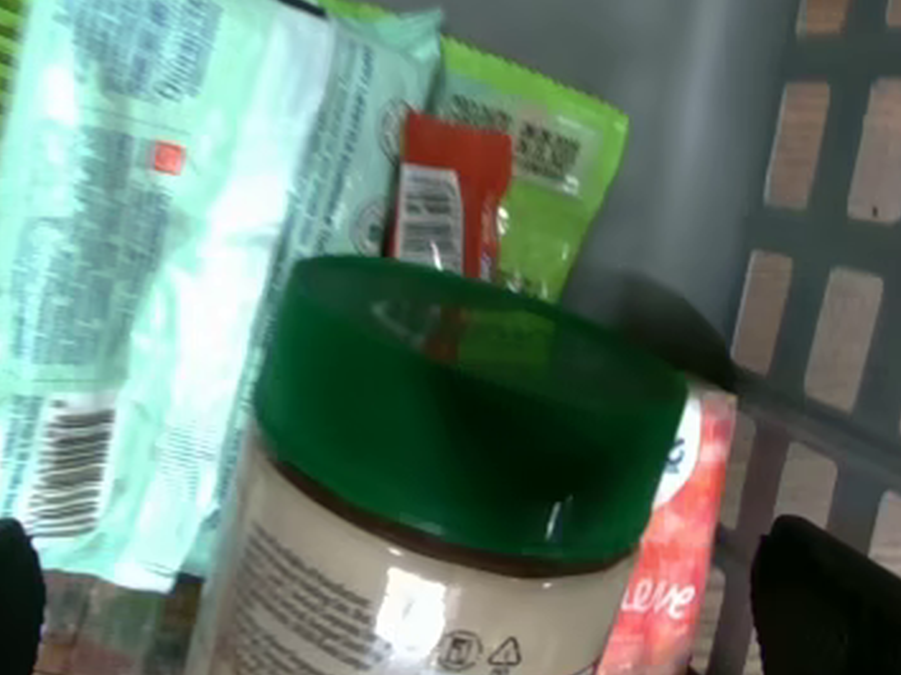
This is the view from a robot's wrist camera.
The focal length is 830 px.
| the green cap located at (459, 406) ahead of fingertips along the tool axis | 2 centimetres. |
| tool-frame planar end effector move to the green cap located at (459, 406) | Right 1 centimetre, up 1 centimetre. |
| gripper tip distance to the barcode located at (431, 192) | 9 centimetres. |
